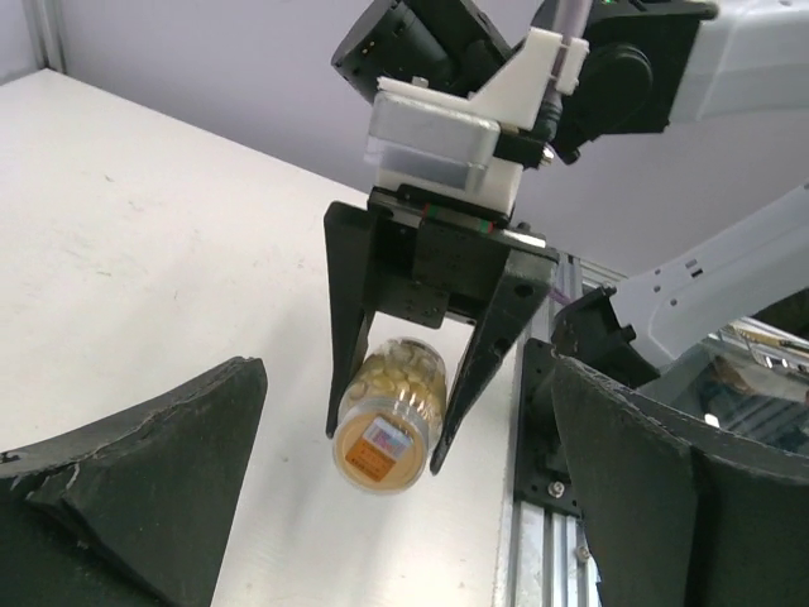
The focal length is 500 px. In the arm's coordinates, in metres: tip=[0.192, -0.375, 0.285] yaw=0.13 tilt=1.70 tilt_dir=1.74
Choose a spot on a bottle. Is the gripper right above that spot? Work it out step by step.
Bottle: at (395, 398)
Where the gripper would land: below the image
Gap right in the image ≈ 0.011 m
Gap up in the image ≈ 0.034 m
Image right, in the arm's axes = (cos(yaw), sin(yaw)) = (cos(0.13), sin(0.13)) = (0.992, 0.130)
Image up, in the arm's axes = (-sin(yaw), cos(yaw)) = (-0.130, 0.992)
Move = gap right · image right + gap up · image up = 0.011 · (0.992, 0.130) + 0.034 · (-0.130, 0.992) = (0.006, 0.035) m
New position = tip + move = (0.192, -0.375) + (0.006, 0.035) = (0.198, -0.340) m
Length of the move = √(0.006² + 0.035²) = 0.036 m
Lined up (within 0.02 m)? 0.036 ≥ 0.02, so no
